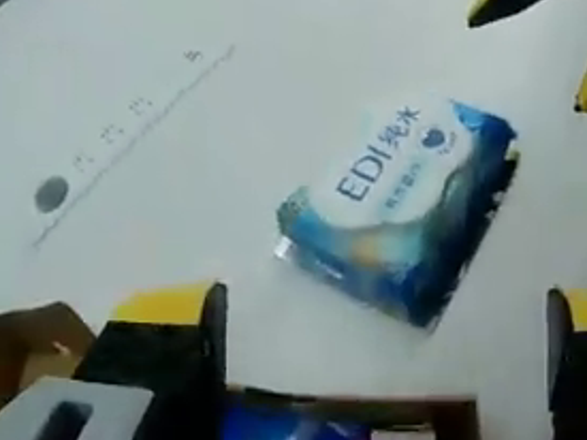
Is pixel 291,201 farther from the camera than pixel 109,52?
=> No
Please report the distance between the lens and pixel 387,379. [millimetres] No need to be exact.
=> 256 mm
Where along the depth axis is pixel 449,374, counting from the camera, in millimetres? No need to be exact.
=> 248 mm
